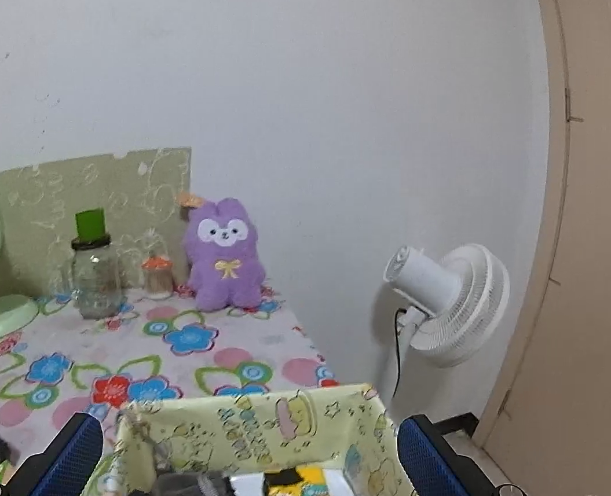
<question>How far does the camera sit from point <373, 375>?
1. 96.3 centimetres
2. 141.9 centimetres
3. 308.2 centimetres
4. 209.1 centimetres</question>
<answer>1</answer>
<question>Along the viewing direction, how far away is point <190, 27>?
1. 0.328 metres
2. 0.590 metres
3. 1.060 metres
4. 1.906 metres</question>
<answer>2</answer>
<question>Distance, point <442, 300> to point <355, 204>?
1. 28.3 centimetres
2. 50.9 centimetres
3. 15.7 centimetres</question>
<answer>1</answer>
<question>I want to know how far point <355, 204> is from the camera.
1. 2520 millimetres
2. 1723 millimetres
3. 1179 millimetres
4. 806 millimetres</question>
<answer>4</answer>
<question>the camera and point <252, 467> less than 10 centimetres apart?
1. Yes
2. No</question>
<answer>2</answer>
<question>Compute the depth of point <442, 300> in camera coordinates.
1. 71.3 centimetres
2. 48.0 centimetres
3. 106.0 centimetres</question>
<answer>1</answer>
